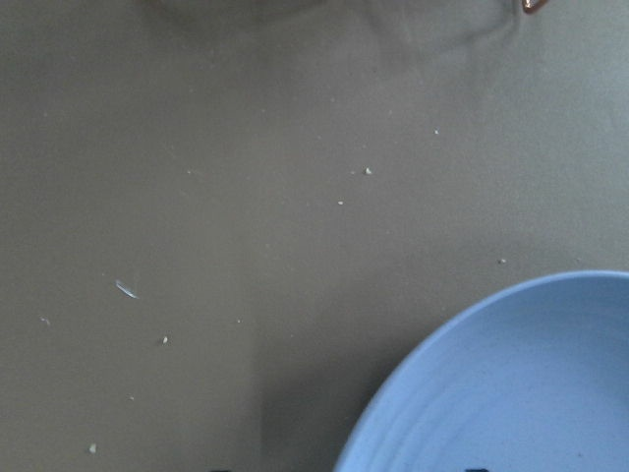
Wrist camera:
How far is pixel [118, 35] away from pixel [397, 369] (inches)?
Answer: I'd say 6.7 in.
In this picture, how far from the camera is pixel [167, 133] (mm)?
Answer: I'd say 177 mm.
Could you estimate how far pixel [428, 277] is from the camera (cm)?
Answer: Close to 19.1 cm.
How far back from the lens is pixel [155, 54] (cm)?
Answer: Depth: 17.9 cm.
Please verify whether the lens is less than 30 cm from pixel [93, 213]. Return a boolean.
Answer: true
